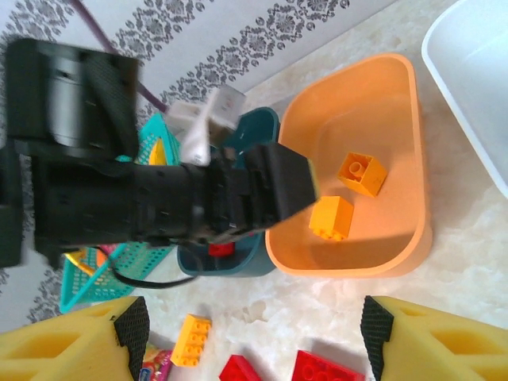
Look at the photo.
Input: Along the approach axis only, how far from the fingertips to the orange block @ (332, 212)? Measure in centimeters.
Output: 22.5 centimeters
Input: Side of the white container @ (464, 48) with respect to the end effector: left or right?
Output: right
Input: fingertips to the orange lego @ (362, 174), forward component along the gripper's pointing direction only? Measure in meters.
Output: 0.232 meters
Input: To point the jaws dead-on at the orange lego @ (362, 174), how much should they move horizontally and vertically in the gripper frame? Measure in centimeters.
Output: right by 11.3 centimeters; down by 5.0 centimeters
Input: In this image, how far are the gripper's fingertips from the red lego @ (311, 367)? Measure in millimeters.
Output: 250 millimeters
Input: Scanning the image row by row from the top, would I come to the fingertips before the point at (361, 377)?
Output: yes
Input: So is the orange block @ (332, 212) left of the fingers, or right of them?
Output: right
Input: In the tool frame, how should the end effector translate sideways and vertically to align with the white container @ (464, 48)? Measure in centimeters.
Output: right by 21.8 centimeters; up by 6.9 centimeters
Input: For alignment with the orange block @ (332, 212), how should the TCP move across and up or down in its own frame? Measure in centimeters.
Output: right by 8.4 centimeters; down by 9.1 centimeters
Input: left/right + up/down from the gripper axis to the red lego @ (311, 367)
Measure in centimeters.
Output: right by 5.5 centimeters; down by 20.8 centimeters
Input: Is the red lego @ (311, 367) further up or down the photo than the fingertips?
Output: down
